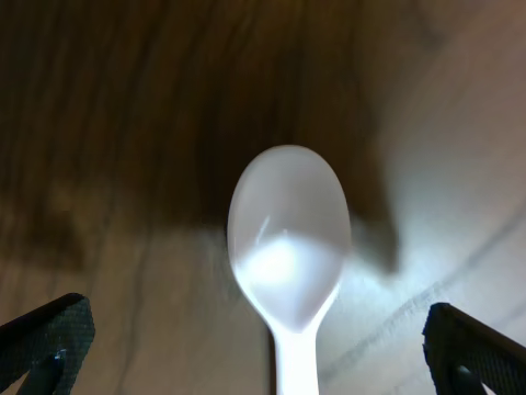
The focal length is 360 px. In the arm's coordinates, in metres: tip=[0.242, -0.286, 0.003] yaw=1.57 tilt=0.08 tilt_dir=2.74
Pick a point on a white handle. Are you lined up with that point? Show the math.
White handle: pixel (296, 358)
Going straight down, the gripper lands at: (254, 311)
Offset right in the image ≈ 0.013 m
Offset up in the image ≈ -0.020 m
Image right, in the arm's axes = (cos(yaw), sin(yaw)) = (cos(1.57), sin(1.57)) = (0.001, 1.000)
Image up, in the arm's axes = (-sin(yaw), cos(yaw)) = (-1.000, 0.001)
Move = offset right * image right + offset up * image up = 0.013 * (0.001, 1.000) + (-0.020) * (-1.000, 0.001) = (0.020, 0.013) m
Goal = tip + move = (0.242, -0.286) + (0.020, 0.013) = (0.262, -0.273) m
Length of the move = sqrt(0.020^2 + 0.013^2) = 0.024 m
Lined up (within 0.02 m)? 0.024 >= 0.02, so no
